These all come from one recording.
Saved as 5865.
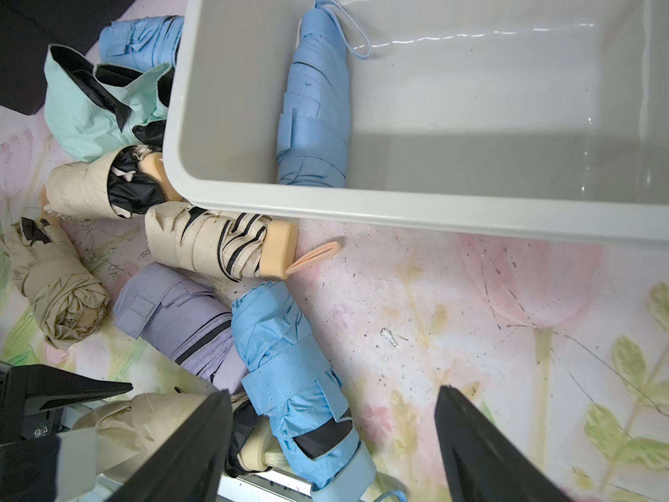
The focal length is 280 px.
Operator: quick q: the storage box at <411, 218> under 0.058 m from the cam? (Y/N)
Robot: N.
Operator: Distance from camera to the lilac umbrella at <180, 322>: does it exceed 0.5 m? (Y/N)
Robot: N.
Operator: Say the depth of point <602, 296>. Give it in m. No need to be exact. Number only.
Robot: 0.22
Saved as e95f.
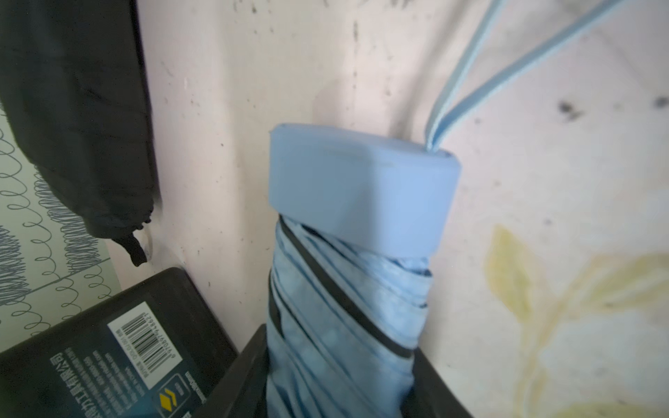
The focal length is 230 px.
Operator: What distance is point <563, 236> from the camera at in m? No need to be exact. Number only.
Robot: 0.06
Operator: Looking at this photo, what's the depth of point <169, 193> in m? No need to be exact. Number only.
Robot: 0.15
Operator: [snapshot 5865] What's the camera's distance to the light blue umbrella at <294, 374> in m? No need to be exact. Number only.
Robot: 0.22
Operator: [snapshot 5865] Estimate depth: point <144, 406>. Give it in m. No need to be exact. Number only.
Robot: 0.26
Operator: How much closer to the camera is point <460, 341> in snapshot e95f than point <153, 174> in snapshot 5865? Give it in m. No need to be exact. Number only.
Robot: 0.21
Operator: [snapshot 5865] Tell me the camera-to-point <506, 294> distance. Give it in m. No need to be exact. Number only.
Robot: 0.23
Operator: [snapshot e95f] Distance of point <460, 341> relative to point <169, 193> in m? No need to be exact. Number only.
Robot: 0.17
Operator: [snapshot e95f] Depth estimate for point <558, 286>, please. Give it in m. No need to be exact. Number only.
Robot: 0.07
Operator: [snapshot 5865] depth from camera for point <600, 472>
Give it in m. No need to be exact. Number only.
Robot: 0.21
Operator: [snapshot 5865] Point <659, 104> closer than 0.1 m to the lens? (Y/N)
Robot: N.
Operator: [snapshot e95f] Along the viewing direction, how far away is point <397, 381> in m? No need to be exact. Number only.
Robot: 0.06
